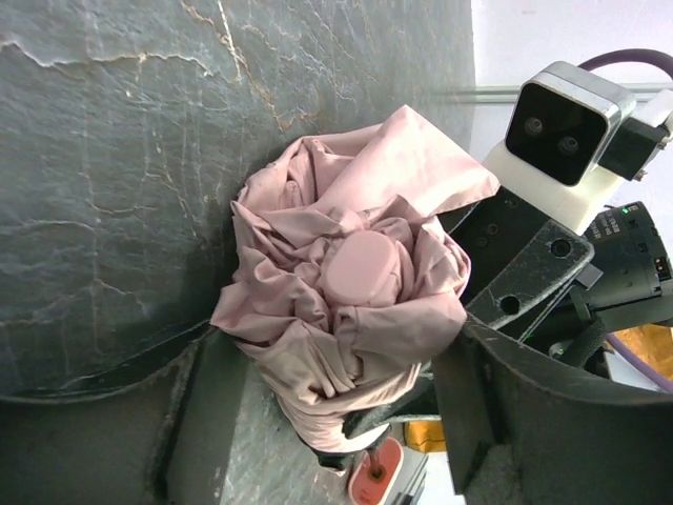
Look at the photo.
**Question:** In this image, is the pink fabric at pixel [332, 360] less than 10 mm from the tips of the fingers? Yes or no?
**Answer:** No.

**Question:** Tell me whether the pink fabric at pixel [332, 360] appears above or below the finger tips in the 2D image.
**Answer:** Below.

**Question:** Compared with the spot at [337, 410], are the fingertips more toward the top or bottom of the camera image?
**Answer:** Top.

